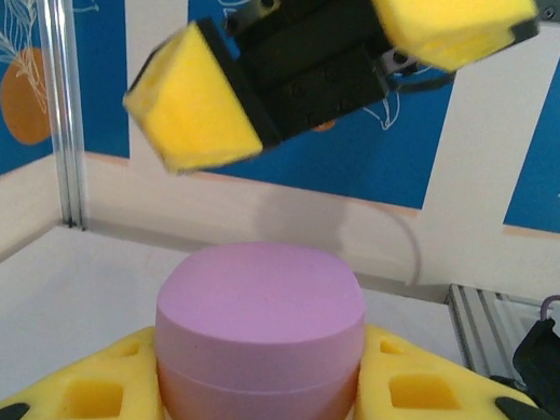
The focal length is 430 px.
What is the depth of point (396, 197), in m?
0.695
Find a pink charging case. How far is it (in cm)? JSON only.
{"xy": [259, 334], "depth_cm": 6.5}
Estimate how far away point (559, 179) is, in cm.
62.3
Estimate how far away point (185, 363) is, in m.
0.067
